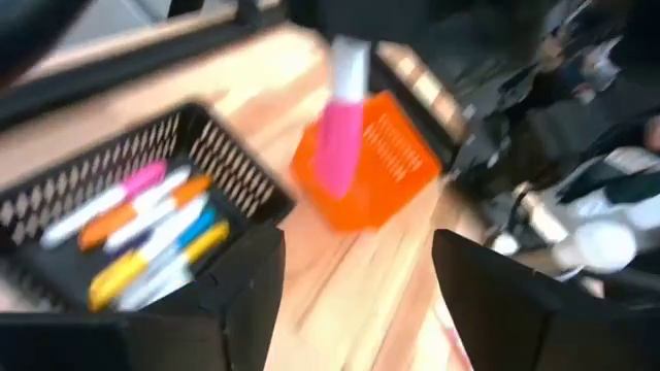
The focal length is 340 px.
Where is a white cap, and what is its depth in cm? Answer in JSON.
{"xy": [599, 247], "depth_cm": 37.3}
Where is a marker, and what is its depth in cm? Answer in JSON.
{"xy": [150, 174], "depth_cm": 24.5}
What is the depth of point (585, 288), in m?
0.56
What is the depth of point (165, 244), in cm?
22.4
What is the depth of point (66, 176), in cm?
19.1
